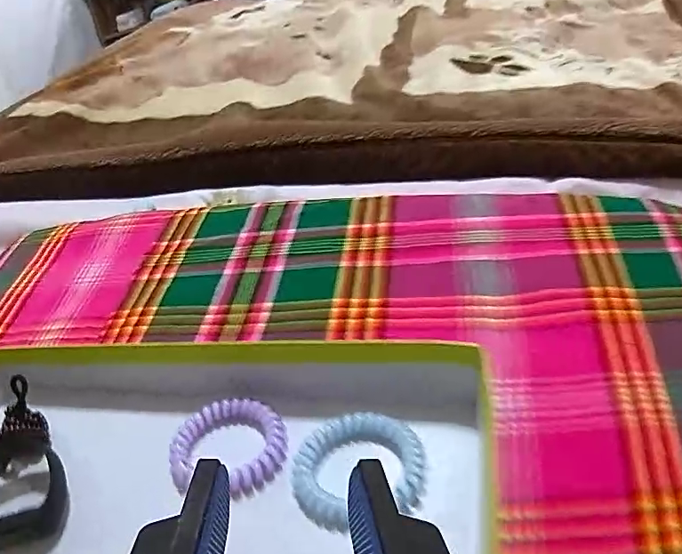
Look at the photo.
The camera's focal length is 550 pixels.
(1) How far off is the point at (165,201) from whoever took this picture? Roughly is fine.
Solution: 54 cm.
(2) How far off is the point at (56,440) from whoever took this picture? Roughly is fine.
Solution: 25 cm.
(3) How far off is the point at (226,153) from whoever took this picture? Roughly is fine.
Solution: 54 cm.
